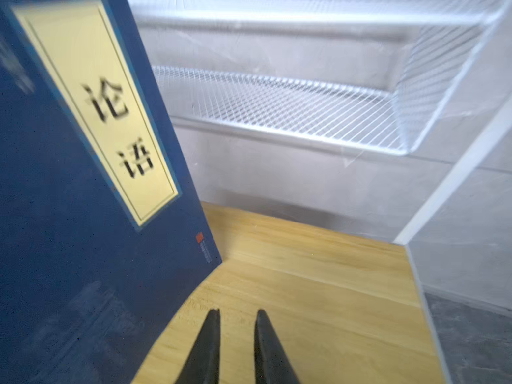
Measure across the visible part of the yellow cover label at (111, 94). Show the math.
Real span ≈ 3.0 cm
Endpoints: (74, 116), (134, 82)
Apparent span = √((134 − 74)² + (116 − 82)²) = 69 px
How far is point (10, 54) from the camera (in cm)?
7.1
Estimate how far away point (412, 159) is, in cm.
29.3
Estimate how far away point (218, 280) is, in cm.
18.6
